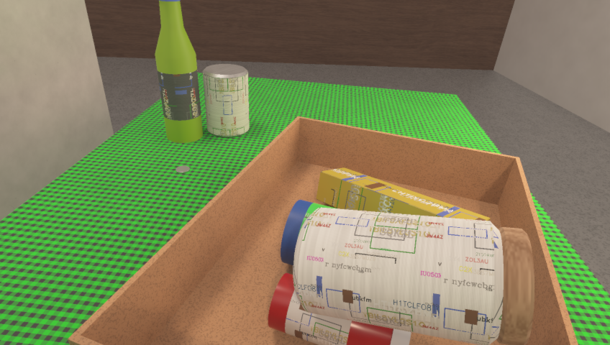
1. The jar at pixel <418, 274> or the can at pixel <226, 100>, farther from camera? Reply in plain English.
The can is further away.
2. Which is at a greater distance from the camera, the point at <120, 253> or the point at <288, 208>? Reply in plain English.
It's the point at <288, 208>.
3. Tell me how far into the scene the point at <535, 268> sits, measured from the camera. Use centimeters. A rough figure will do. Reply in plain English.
It's about 33 centimeters away.
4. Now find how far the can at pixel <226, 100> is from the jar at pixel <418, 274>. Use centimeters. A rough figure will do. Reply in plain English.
It comes to 47 centimeters.
